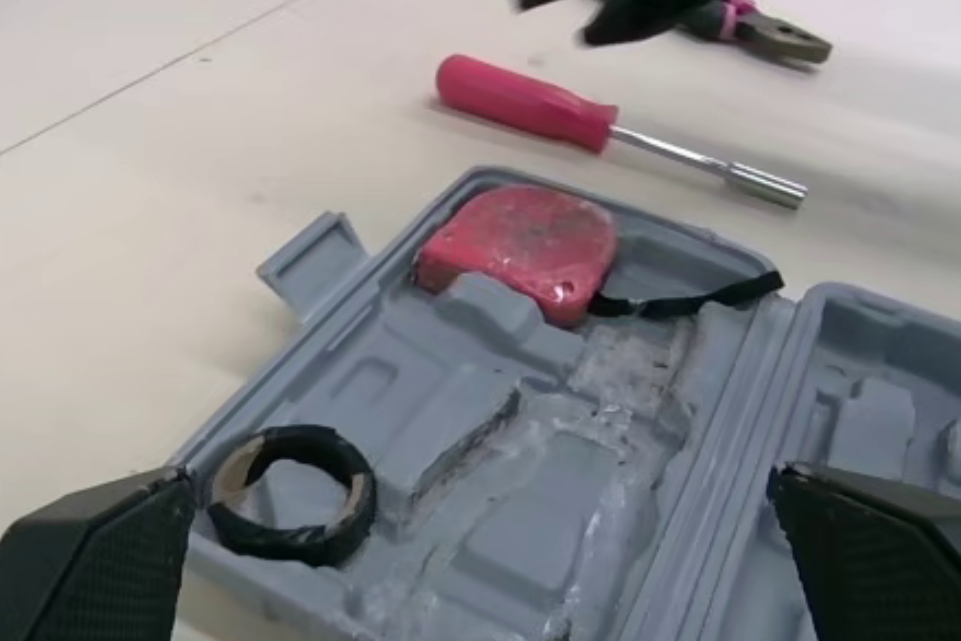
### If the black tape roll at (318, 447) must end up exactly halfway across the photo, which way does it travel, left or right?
Right

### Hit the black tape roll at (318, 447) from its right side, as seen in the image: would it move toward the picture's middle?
No

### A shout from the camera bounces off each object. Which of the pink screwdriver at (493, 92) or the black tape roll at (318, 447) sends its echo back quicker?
The black tape roll

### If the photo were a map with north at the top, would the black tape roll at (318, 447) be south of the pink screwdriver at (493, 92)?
Yes

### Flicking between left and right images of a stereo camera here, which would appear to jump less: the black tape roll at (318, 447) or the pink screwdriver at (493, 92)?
The pink screwdriver

